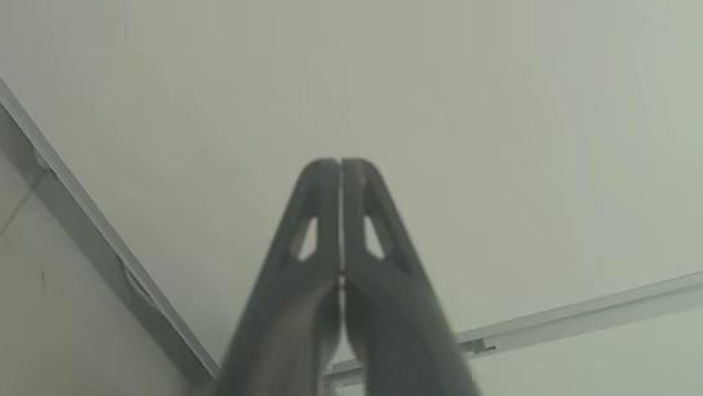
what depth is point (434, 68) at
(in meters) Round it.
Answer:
0.70 meters
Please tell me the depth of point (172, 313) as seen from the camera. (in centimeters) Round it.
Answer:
96 centimeters
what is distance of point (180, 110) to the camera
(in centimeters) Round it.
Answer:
73 centimeters
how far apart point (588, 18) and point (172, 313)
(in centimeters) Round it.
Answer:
71 centimeters
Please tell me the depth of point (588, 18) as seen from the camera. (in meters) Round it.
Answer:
0.67 meters
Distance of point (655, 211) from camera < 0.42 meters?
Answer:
Nope
